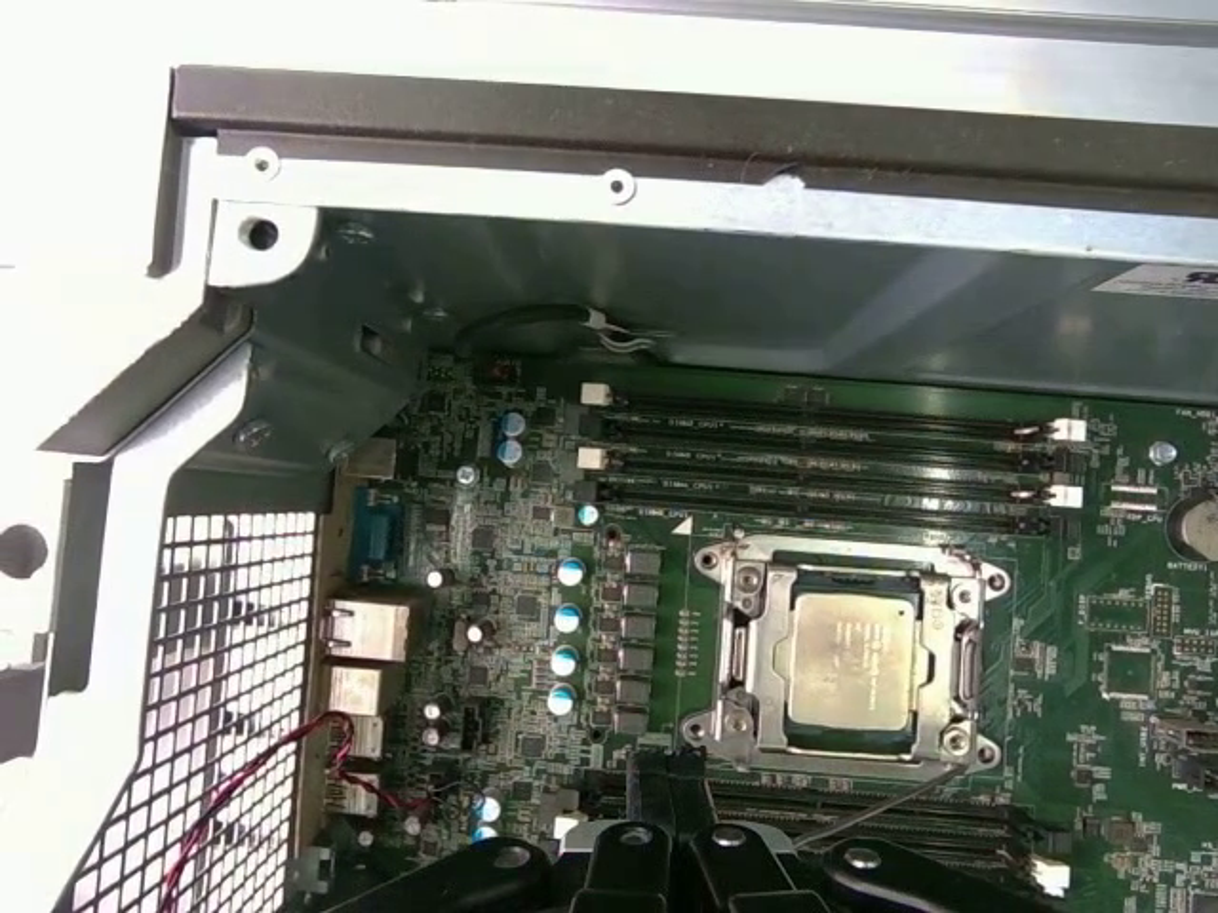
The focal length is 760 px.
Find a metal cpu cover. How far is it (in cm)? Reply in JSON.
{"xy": [851, 638], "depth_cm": 23.8}
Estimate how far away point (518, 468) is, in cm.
25.2
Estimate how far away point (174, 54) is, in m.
0.11
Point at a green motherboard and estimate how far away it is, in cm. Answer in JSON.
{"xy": [556, 489], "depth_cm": 25.1}
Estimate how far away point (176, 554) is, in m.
0.15
